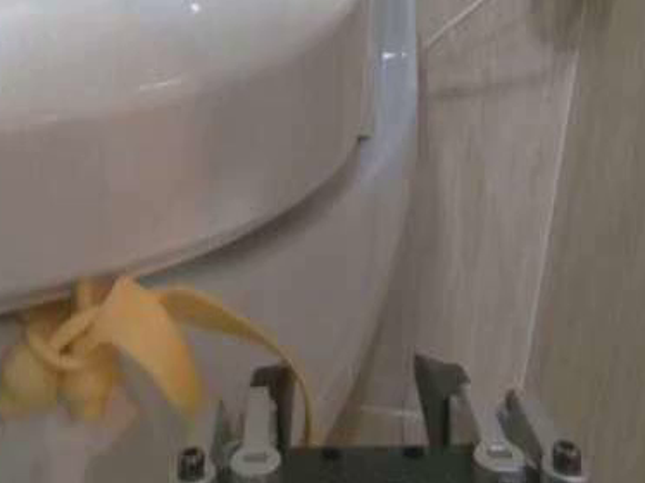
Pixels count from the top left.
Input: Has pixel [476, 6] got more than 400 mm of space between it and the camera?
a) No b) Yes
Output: b) Yes
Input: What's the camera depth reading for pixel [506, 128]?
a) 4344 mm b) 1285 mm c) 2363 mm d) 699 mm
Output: d) 699 mm
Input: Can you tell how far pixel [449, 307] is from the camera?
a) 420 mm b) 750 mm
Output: b) 750 mm
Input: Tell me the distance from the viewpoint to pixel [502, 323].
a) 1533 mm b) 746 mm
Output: b) 746 mm
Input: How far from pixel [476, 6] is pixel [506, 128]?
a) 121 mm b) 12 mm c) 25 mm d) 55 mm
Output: a) 121 mm
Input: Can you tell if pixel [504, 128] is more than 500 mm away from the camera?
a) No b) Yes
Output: b) Yes
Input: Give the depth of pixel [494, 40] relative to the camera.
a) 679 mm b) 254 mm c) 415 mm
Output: a) 679 mm
